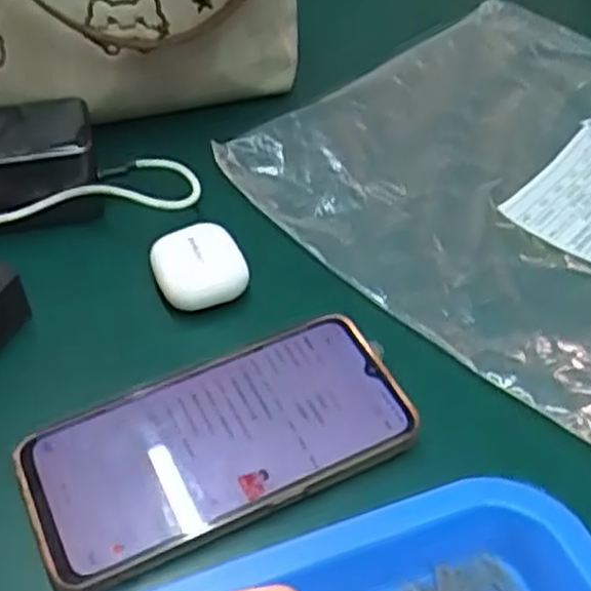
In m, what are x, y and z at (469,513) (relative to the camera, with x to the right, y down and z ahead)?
(0.066, 0.083, 0.312)

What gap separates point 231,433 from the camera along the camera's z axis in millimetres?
353

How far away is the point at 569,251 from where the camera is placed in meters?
0.452

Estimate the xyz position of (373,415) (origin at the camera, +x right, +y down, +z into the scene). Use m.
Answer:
(0.034, 0.052, 0.355)

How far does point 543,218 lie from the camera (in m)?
0.470

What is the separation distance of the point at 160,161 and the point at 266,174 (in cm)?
6.3

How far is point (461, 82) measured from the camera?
0.556 m

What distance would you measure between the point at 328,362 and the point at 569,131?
250mm

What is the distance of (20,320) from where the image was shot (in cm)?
39.9

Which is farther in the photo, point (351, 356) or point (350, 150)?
point (350, 150)

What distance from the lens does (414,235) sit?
1.515 feet

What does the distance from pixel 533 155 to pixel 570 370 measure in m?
0.178

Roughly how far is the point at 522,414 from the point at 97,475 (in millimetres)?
191

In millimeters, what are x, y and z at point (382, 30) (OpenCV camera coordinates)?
(81, -250, 772)

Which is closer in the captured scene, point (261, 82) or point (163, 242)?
point (163, 242)

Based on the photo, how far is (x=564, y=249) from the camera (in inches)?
17.85

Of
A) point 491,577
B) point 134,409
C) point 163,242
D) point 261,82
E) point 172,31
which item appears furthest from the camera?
point 261,82

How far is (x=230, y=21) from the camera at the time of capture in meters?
0.464

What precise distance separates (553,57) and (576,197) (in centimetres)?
13.0

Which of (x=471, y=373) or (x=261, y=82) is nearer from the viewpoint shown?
(x=471, y=373)

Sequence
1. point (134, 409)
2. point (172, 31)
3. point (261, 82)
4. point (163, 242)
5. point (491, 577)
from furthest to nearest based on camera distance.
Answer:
1. point (261, 82)
2. point (172, 31)
3. point (163, 242)
4. point (134, 409)
5. point (491, 577)

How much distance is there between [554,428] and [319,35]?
491 millimetres

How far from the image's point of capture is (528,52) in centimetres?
56.3
